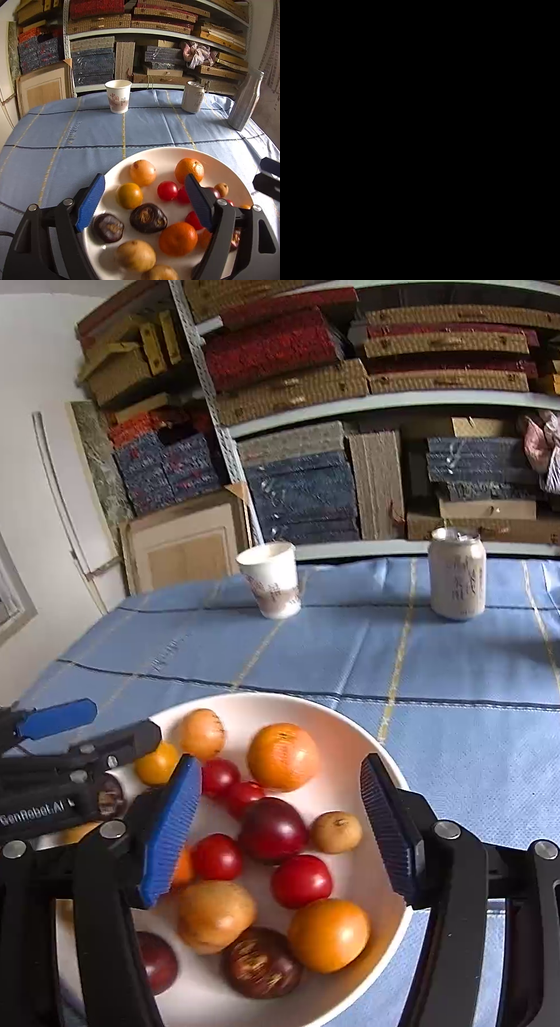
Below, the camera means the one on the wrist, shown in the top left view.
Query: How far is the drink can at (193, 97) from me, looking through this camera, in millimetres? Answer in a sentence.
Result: The drink can at (193, 97) sits 356 mm from the camera.
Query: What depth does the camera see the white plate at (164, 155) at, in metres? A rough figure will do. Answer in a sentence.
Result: Along the camera's viewing axis, the white plate at (164, 155) is 0.22 m out.
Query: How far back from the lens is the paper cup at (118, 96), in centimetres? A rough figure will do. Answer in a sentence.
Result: Seen from the camera, the paper cup at (118, 96) lies at a depth of 33 cm.
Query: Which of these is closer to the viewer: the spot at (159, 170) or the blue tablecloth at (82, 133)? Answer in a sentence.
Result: In the comparison between the spot at (159, 170) and the blue tablecloth at (82, 133), the closer to the camera is the spot at (159, 170).
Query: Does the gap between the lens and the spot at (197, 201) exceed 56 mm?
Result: Yes
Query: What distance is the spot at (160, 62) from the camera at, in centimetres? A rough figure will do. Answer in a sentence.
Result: From the viewpoint of this photo, the spot at (160, 62) is 104 cm away.
